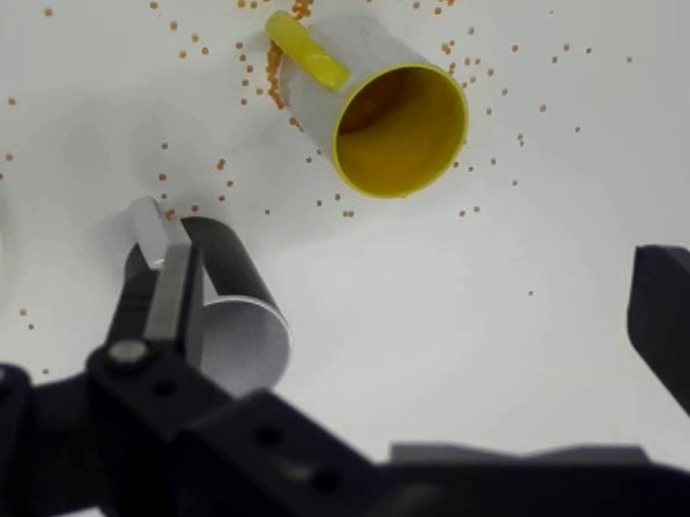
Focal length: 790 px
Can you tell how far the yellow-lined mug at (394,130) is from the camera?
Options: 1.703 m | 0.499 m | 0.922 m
0.499 m
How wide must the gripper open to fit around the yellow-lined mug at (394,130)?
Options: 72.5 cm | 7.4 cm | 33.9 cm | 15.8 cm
7.4 cm
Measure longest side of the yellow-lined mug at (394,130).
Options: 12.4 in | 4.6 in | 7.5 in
4.6 in
